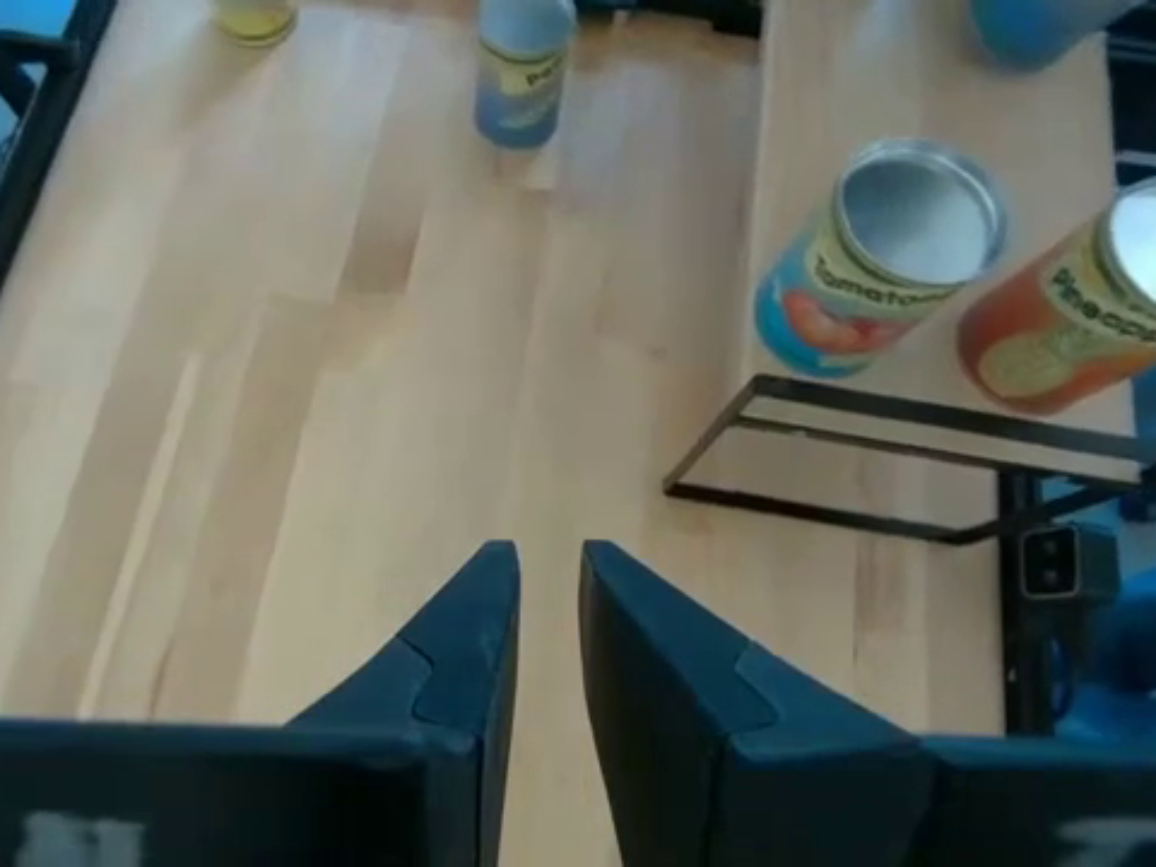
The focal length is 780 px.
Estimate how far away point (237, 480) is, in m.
0.521
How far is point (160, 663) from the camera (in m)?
0.484
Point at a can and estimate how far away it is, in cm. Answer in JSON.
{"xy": [901, 242], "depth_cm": 30.7}
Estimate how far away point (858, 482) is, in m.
0.528
